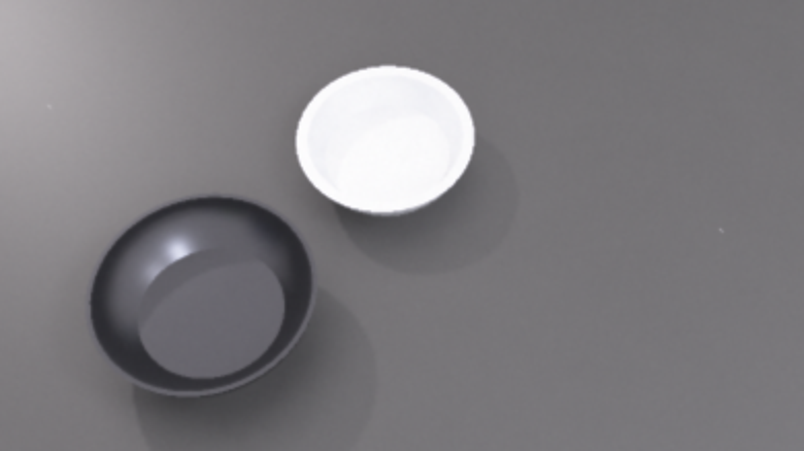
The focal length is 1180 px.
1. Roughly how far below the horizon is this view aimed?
59 degrees.
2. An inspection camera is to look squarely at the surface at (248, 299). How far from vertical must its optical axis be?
0 degrees.
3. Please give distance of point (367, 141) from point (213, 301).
9.2 centimetres.
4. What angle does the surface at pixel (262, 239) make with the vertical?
44 degrees.
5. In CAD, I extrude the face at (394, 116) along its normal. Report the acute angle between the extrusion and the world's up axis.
1 degree.
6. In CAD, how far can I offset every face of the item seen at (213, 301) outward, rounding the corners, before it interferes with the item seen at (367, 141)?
2.0 centimetres.
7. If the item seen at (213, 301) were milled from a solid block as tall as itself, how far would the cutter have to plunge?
1.7 centimetres.
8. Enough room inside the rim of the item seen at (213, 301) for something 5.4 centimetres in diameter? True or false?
True.
